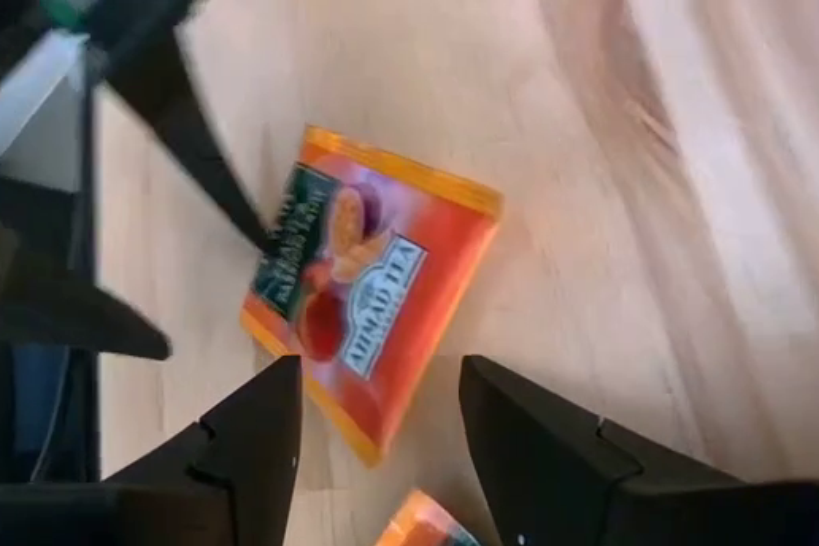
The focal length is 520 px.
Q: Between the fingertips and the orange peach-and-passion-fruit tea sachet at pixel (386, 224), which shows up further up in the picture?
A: In the picture, the orange peach-and-passion-fruit tea sachet at pixel (386, 224) appears further up.
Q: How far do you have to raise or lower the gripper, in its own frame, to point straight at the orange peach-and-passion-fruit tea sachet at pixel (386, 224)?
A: Should be 0.029 m up.
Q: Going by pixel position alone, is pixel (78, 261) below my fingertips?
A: No.
